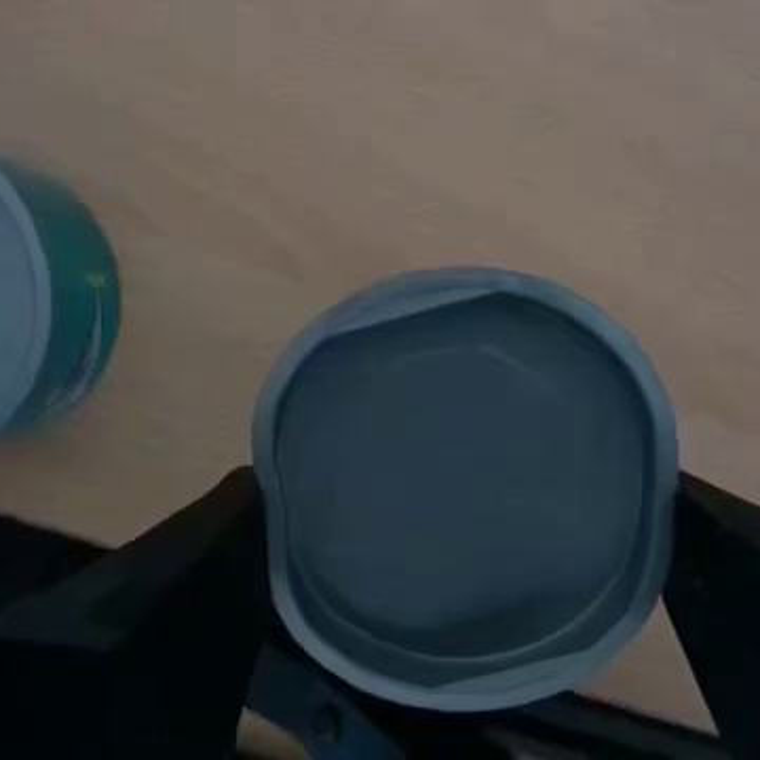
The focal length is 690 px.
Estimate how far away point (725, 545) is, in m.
0.082
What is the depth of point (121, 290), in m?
0.147
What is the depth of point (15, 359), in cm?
12.7
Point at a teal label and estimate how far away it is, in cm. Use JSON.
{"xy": [83, 286], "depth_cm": 13.4}
